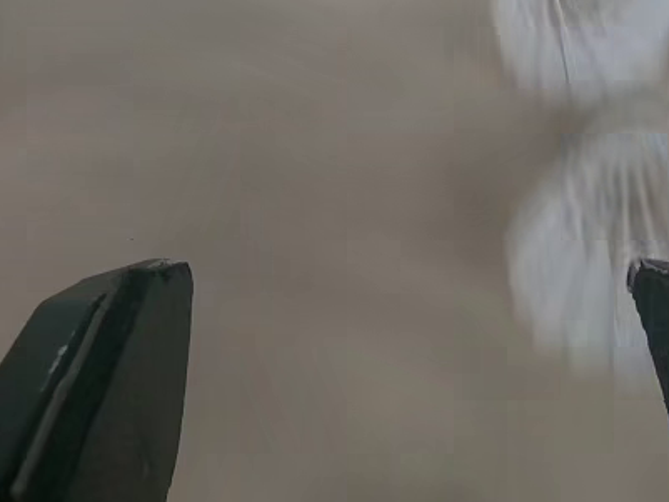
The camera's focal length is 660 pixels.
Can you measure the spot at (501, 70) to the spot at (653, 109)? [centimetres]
4.8 centimetres.
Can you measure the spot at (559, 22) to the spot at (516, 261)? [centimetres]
7.6 centimetres.
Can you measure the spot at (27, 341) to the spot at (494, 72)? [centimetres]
17.5 centimetres.
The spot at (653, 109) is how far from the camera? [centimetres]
18.6 centimetres.
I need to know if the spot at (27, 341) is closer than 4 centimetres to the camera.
No.
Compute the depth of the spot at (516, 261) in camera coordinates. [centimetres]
16.3 centimetres.
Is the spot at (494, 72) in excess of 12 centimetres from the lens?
Yes.
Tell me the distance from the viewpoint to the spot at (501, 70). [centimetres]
20.7 centimetres.
